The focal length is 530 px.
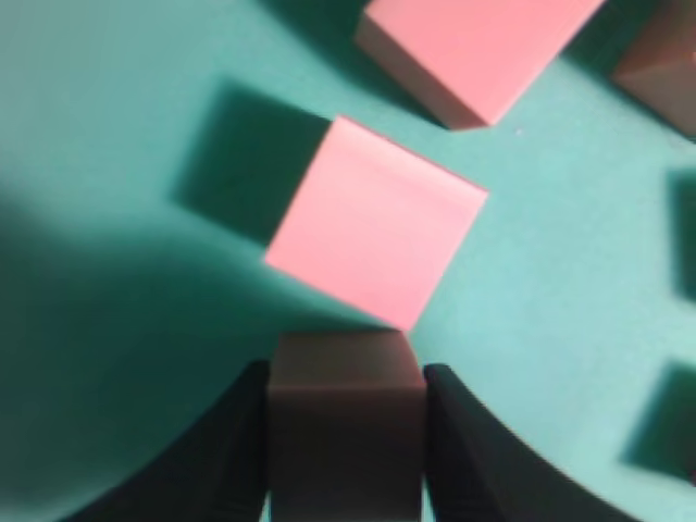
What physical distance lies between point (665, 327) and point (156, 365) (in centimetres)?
12.4

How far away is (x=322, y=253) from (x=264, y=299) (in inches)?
1.39

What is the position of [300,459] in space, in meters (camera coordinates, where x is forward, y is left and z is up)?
(0.101, 0.009, -0.041)

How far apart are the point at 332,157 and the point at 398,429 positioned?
0.172ft

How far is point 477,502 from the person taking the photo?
78 mm

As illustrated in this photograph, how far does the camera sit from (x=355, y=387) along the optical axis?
0.326ft

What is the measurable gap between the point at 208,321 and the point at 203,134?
4.3cm

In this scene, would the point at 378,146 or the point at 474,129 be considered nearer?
the point at 378,146

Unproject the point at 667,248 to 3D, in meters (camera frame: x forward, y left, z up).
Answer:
(0.130, -0.077, -0.002)

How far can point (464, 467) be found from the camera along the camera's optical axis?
85 mm

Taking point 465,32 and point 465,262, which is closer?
point 465,32

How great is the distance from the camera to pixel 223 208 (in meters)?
0.12

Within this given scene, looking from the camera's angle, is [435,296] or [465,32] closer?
[465,32]

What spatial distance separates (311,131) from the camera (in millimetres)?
120

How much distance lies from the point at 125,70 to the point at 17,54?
0.02 m

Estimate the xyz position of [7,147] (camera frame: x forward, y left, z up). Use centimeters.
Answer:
(11.7, 7.5, 2.0)

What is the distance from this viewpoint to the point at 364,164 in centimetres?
9.3

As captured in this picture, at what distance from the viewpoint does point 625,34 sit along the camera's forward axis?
122 millimetres

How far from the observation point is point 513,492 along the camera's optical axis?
0.235 feet

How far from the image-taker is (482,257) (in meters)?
0.13
